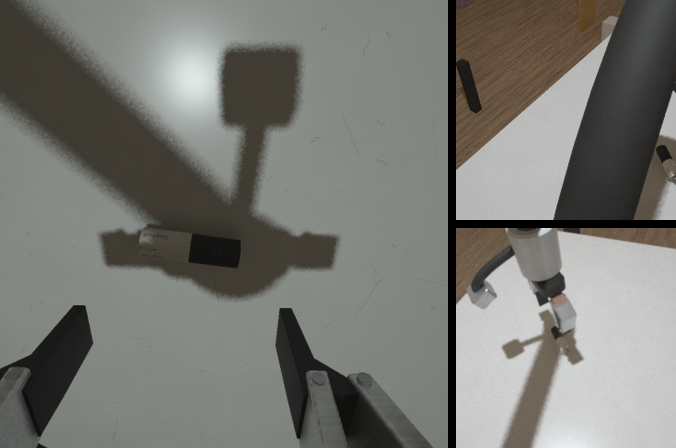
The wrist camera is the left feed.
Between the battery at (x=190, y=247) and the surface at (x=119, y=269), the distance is 7.0 centimeters.
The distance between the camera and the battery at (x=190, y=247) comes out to 19.2 centimeters.
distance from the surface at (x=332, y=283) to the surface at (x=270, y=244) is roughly 6.5 centimeters
